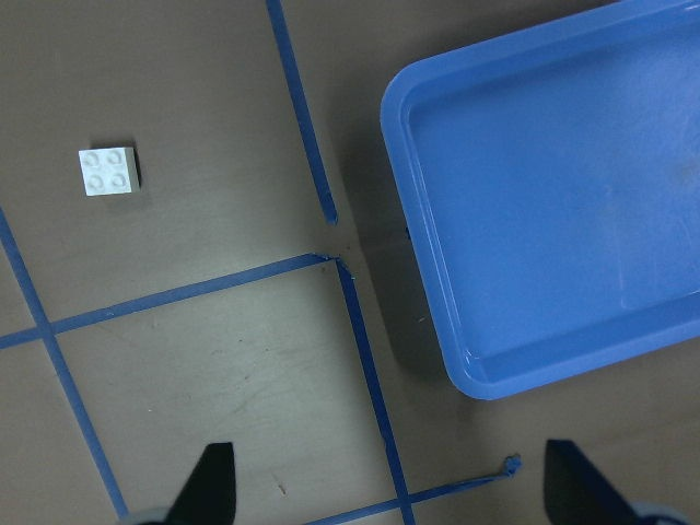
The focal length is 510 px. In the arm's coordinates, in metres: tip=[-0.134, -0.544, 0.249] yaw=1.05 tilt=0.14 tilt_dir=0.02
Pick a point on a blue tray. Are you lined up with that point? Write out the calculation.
Blue tray: at (543, 142)
Where the gripper would land: (345, 265)
Gap right in the picture ≈ 0.156 m
Gap up in the picture ≈ 0.095 m
Picture right, in the arm's axes = (cos(yaw), sin(yaw)) = (cos(1.05), sin(1.05)) = (0.498, 0.867)
Picture up, in the arm's axes = (-sin(yaw), cos(yaw)) = (-0.867, 0.498)
Move = gap right * picture right + gap up * picture up = 0.156 * (0.498, 0.867) + 0.095 * (-0.867, 0.498) = (-0.005, 0.183) m
Target = tip + move = (-0.134, -0.544) + (-0.005, 0.183) = (-0.139, -0.361) m
Length of the move = sqrt((-0.005)^2 + 0.183^2) = 0.183 m
Lined up (within 0.02 m)? 0.183 >= 0.02, so no
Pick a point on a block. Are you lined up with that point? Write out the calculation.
Block: at (107, 168)
Where the gripper would land: (345, 265)
Gap right in the picture ≈ -0.173 m
Gap up in the picture ≈ 0.079 m
Picture right, in the arm's axes = (cos(yaw), sin(yaw)) = (cos(1.05), sin(1.05)) = (0.498, 0.867)
Picture up, in the arm's axes = (-sin(yaw), cos(yaw)) = (-0.867, 0.498)
Move = gap right * picture right + gap up * picture up = -0.173 * (0.498, 0.867) + 0.079 * (-0.867, 0.498) = (-0.155, -0.111) m
Target = tip + move = (-0.134, -0.544) + (-0.155, -0.111) = (-0.289, -0.655) m
Length of the move = sqrt((-0.155)^2 + (-0.111)^2) = 0.191 m
Lined up (within 0.02 m)? 0.191 >= 0.02, so no
